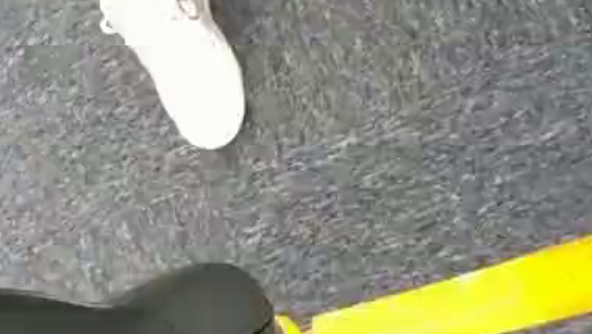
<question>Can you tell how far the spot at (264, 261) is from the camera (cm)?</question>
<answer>74.9 centimetres.</answer>
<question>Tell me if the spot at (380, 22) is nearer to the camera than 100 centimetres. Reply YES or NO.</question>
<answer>YES.</answer>
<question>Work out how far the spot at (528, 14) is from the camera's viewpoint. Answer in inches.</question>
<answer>23.3 inches.</answer>
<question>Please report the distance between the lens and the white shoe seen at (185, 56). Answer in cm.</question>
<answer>73.8 centimetres.</answer>
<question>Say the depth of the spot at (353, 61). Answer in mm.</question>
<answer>678 millimetres.</answer>
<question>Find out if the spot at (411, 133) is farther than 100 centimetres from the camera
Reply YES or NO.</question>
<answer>NO.</answer>
